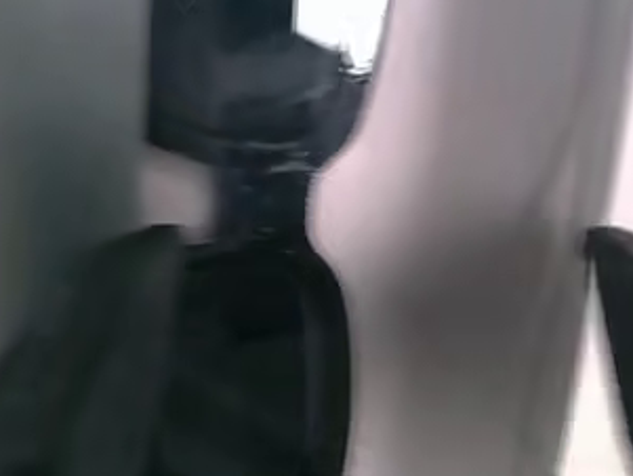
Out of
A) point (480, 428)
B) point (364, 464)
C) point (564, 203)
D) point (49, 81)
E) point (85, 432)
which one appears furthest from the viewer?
point (364, 464)

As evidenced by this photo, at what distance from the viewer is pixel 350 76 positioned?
12.4cm

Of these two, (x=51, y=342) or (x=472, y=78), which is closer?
(x=51, y=342)

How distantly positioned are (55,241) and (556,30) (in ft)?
0.279

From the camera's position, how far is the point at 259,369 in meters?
0.134

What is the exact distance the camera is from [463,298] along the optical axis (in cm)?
16.2

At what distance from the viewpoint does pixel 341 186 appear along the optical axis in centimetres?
16.4

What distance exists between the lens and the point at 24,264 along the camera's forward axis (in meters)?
0.123

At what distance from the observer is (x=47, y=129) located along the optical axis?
11.2 cm

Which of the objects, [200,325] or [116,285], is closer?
[116,285]

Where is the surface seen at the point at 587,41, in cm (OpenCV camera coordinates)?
(4.2, -3.1, 12.9)

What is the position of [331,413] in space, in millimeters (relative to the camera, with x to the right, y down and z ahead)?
(2, 30, 145)

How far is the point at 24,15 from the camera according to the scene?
10.8cm

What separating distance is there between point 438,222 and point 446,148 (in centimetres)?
1.5

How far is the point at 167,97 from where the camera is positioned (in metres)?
0.116

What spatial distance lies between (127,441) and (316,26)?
0.063 metres

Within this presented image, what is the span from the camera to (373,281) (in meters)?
0.175

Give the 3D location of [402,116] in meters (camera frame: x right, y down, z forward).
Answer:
(0.017, -0.024, 0.165)

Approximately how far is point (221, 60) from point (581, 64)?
57 mm

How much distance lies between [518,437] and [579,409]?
3.59 inches

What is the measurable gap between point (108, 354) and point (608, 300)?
68 millimetres

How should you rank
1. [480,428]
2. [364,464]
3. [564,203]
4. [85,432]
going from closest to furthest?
[85,432], [564,203], [480,428], [364,464]

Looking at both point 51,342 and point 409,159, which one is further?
point 409,159
